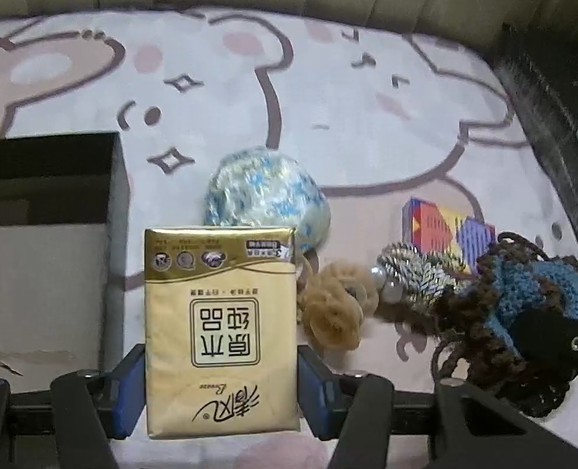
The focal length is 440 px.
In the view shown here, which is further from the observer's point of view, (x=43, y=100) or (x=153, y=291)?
(x=43, y=100)

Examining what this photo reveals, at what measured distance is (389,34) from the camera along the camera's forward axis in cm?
47.7

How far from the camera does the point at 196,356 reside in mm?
111

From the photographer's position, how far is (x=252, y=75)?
0.392 metres

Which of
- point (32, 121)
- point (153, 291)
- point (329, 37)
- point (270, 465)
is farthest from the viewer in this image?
point (329, 37)

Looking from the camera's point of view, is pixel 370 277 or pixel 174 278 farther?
pixel 370 277

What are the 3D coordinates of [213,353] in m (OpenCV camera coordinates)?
(-0.019, 0.032, 0.112)

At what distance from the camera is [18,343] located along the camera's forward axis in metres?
0.229

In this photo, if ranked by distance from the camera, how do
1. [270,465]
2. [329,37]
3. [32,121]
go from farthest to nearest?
[329,37] > [32,121] > [270,465]

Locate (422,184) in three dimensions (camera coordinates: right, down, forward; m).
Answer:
(0.117, -0.042, 0.365)

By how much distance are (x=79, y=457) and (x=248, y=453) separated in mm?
199

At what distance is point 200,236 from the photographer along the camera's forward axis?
0.116m

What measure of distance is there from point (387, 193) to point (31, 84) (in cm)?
33.6

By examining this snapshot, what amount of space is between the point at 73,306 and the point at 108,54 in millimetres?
260

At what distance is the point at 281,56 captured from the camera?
41.5 centimetres

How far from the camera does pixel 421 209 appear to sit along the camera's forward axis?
12.61 inches

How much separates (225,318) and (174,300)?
0.047 ft

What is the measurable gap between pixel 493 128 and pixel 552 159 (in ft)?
0.282

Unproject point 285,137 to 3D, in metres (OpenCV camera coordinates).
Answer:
(-0.002, -0.081, 0.358)

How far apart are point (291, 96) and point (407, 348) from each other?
0.788 ft

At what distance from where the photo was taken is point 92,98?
34.3cm

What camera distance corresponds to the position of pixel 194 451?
9.00 inches

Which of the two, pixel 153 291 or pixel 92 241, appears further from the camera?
pixel 92 241
